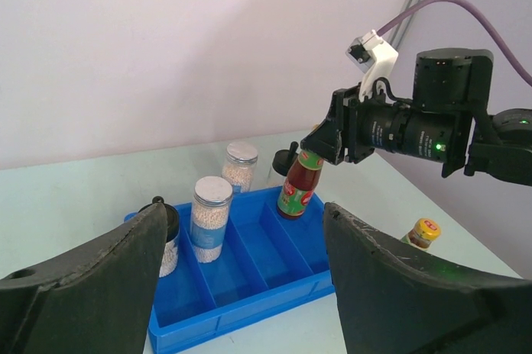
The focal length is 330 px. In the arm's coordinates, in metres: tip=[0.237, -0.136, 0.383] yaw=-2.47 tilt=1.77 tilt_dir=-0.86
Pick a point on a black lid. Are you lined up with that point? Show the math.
Black lid: pixel (175, 222)
Going straight down, the gripper lands: below the picture
Error right in the picture ≈ -0.057 m
Error up in the picture ≈ 0.221 m
Picture right, in the arm's axes = (cos(yaw), sin(yaw)) = (cos(-2.47), sin(-2.47)) = (-0.783, -0.622)
Picture up, in the arm's axes = (-sin(yaw), cos(yaw)) = (0.622, -0.783)
Move = error right × picture right + error up × picture up = -0.057 × (-0.783, -0.622) + 0.221 × (0.622, -0.783) = (0.182, -0.138) m
Target = tip + move = (0.237, -0.136) + (0.182, -0.138) = (0.419, -0.274) m
Length of the move = √(0.182² + (-0.138)²) = 0.228 m
Lined up (within 0.02 m)? 0.228 ≥ 0.02, so no
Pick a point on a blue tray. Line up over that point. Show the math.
Blue tray: pixel (249, 284)
Going straight down, the gripper lands: below the picture
Error right in the picture ≈ 0.074 m
Error up in the picture ≈ 0.199 m
Picture right, in the arm's axes = (cos(yaw), sin(yaw)) = (cos(-2.47), sin(-2.47)) = (-0.783, -0.622)
Picture up, in the arm's axes = (-sin(yaw), cos(yaw)) = (0.622, -0.783)
Move = error right × picture right + error up × picture up = 0.074 × (-0.783, -0.622) + 0.199 × (0.622, -0.783) = (0.066, -0.202) m
Target = tip + move = (0.237, -0.136) + (0.066, -0.202) = (0.303, -0.338) m
Length of the move = √(0.066² + (-0.202)²) = 0.213 m
Lined up before the move (within 0.02 m)? 0.213 ≥ 0.02, so no
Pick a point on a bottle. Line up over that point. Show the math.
Bottle: pixel (303, 175)
Going straight down, the gripper lands: below the picture
Error right in the picture ≈ 0.131 m
Error up in the picture ≈ 0.301 m
Picture right, in the arm's axes = (cos(yaw), sin(yaw)) = (cos(-2.47), sin(-2.47)) = (-0.783, -0.622)
Picture up, in the arm's axes = (-sin(yaw), cos(yaw)) = (0.622, -0.783)
Move = error right × picture right + error up × picture up = 0.131 × (-0.783, -0.622) + 0.301 × (0.622, -0.783) = (0.085, -0.317) m
Target = tip + move = (0.237, -0.136) + (0.085, -0.317) = (0.322, -0.453) m
Length of the move = √(0.085² + (-0.317)²) = 0.328 m
Lined up before the move (within 0.02 m)? 0.328 ≥ 0.02, so no
